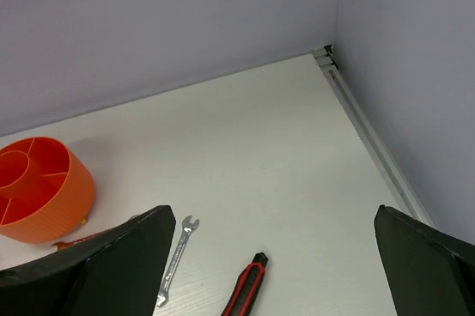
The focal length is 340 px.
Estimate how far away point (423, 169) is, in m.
0.520
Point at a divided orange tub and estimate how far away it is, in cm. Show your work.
Pixel: (46, 185)
Opposite edges: (47, 137), (47, 240)
Apparent size = 240 − 137 = 103 px
Real size ≈ 15.6 cm
Distance from the camera = focal length × real size ÷ apparent size = 340 × 15.6 ÷ 103 = 51.5 cm
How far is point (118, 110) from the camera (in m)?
0.663
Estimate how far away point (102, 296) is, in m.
0.090
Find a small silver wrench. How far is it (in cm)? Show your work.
Pixel: (190, 227)
Opposite edges: (157, 305), (191, 221)
Apparent size = √((191 − 157)² + (305 − 221)²) = 91 px
Real size ≈ 12.5 cm
Distance from the camera = focal length × real size ÷ apparent size = 340 × 12.5 ÷ 91 = 46.7 cm
